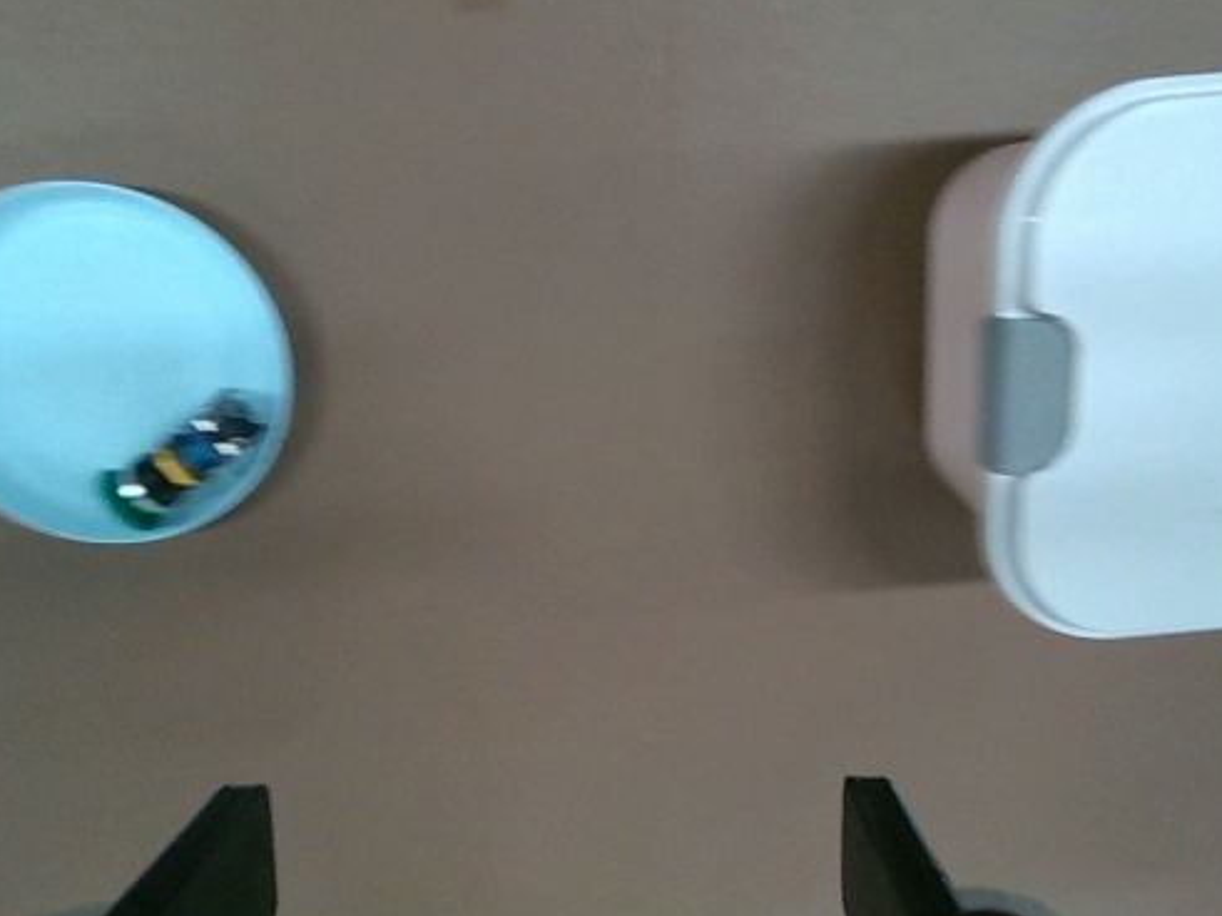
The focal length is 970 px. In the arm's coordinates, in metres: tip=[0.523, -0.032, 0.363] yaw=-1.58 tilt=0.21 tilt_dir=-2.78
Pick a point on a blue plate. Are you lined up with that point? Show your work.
Blue plate: pixel (48, 349)
Spot straight below the gripper: (549, 358)
Error right in the picture ≈ -0.256 m
Error up in the picture ≈ 0.016 m
Picture right, in the arm's axes = (cos(yaw), sin(yaw)) = (cos(-1.58), sin(-1.58)) = (-0.009, -1.000)
Picture up, in the arm's axes = (-sin(yaw), cos(yaw)) = (1.000, -0.009)
Move = error right × picture right + error up × picture up = -0.256 × (-0.009, -1.000) + 0.016 × (1.000, -0.009) = (0.018, 0.256) m
Goal = tip + move = (0.523, -0.032) + (0.018, 0.256) = (0.541, 0.224) m
Distance to move = √(0.018² + 0.256²) = 0.257 m
Lined up (within 0.02 m)? 0.257 ≥ 0.02, so no
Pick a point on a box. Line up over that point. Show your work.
Box: pixel (1215, 349)
Spot straight below the gripper: (549, 358)
Error right in the picture ≈ 0.272 m
Error up in the picture ≈ 0.024 m
Picture right, in the arm's axes = (cos(yaw), sin(yaw)) = (cos(-1.58), sin(-1.58)) = (-0.009, -1.000)
Picture up, in the arm's axes = (-sin(yaw), cos(yaw)) = (1.000, -0.009)
Move = error right × picture right + error up × picture up = 0.272 × (-0.009, -1.000) + 0.024 × (1.000, -0.009) = (0.022, -0.272) m
Goal = tip + move = (0.523, -0.032) + (0.022, -0.272) = (0.545, -0.304) m
Distance to move = √(0.022² + (-0.272)²) = 0.273 m
Lined up before the move (within 0.02 m)? 0.273 ≥ 0.02, so no
